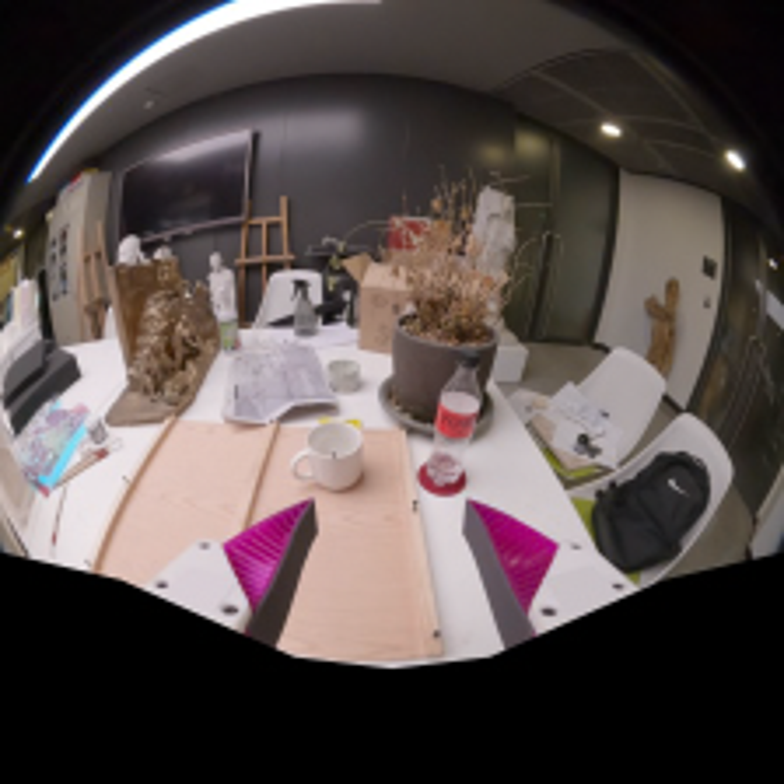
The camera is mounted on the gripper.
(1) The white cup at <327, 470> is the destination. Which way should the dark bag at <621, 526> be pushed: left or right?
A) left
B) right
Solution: A
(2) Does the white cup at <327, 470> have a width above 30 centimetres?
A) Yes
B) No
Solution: B
